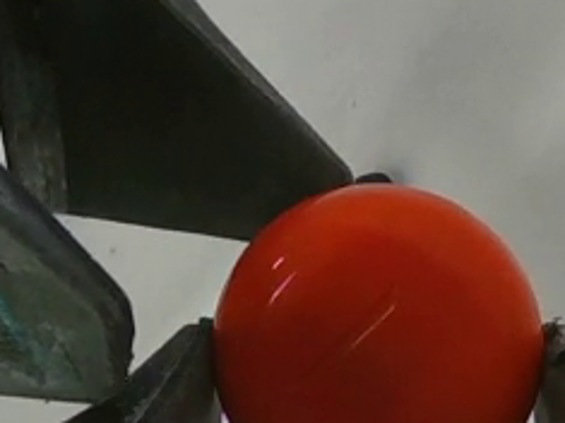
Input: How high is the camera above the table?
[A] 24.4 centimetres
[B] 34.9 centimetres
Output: A
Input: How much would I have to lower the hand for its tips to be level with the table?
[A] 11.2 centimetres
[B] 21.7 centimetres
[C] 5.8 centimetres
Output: A
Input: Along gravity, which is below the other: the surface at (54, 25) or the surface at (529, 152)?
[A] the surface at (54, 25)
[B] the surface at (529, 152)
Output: B
